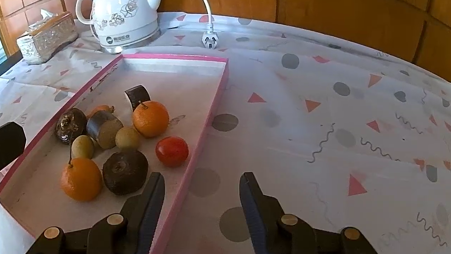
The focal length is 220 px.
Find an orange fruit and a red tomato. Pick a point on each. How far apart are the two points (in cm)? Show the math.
Orange fruit: pixel (151, 115), depth ≈ 21.6 cm
Red tomato: pixel (171, 150), depth ≈ 19.1 cm
Gap in the image plane ≈ 3.9 cm
Depth gap = 21.6 - 19.1 = 2.5 cm
Straight-line distance = √(gap in the image plane² + depth gap²) = √(3.9² + 2.5²) = 4.6 cm
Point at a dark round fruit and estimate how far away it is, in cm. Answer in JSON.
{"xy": [126, 168], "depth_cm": 17.6}
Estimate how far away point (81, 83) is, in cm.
34.7
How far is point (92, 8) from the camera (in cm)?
40.3
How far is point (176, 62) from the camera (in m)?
0.327
